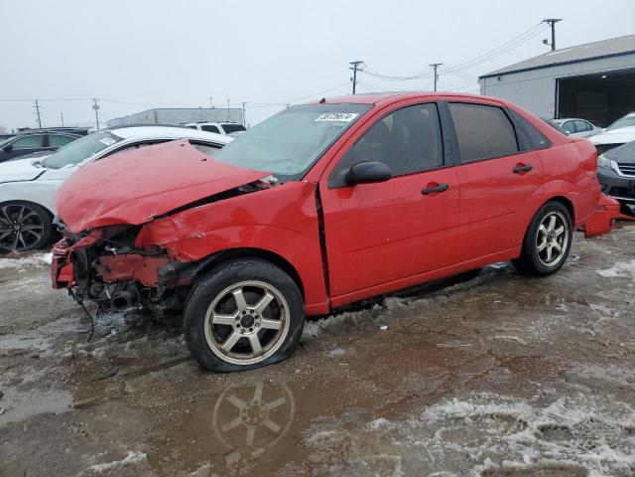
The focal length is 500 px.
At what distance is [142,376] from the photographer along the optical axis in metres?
3.15

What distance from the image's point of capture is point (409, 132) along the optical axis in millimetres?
3703

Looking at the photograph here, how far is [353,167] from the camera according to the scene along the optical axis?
3248mm

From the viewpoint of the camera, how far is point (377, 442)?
246 centimetres

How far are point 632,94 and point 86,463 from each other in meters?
40.4

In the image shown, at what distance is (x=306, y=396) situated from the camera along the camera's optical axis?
2893 mm

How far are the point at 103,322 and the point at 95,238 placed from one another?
1234 mm

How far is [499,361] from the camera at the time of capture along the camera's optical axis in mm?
3236

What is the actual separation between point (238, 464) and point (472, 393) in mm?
1384

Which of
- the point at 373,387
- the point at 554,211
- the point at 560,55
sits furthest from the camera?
the point at 560,55

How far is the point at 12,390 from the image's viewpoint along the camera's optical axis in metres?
3.07

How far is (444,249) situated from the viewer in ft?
12.6

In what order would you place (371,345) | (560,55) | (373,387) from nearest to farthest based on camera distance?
(373,387), (371,345), (560,55)

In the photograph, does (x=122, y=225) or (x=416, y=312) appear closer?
(x=122, y=225)

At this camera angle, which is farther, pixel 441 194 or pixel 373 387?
pixel 441 194

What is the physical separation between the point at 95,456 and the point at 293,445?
96 centimetres

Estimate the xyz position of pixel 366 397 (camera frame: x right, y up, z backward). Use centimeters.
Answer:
(28, -92, -286)

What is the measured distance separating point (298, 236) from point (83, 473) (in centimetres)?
171

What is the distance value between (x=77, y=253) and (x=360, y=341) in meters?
1.99

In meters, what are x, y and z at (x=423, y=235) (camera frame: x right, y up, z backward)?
(0.78, 0.03, -3.67)

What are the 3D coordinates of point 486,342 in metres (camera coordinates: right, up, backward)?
(1.19, -0.73, -3.51)

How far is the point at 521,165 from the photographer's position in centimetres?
421

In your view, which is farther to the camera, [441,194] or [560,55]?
[560,55]
